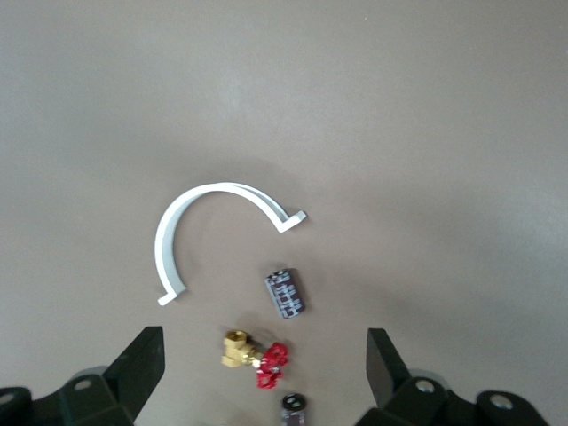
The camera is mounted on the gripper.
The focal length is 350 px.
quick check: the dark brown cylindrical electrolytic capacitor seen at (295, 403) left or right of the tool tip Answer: Right.
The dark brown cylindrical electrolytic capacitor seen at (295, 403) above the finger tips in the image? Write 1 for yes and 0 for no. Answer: 0.
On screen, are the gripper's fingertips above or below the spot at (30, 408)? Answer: Above.
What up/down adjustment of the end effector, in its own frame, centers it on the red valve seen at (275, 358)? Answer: 4.3 in down.
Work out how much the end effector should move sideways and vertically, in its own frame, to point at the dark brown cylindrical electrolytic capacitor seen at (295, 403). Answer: 0.8 in to the right, then 6.8 in down.
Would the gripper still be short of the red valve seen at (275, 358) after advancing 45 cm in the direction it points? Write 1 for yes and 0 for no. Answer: 0
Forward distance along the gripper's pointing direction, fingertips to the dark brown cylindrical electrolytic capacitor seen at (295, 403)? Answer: 8.5 in.
